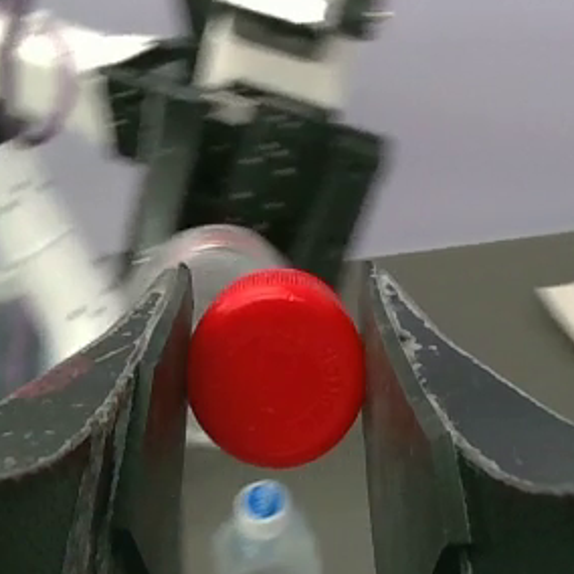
Q1. how long the red cap in real life
Tell me briefly.
A1. I'd guess 1.3 in.

Q2. What width must the gripper clear to close on the red cap? Tell me briefly.
A2. Around 0.8 in across.

Q3. I want the one farther from the camera, the bottle @ column 263, row 550 or the red cap. Tell me briefly.
A3. Looks like the bottle.

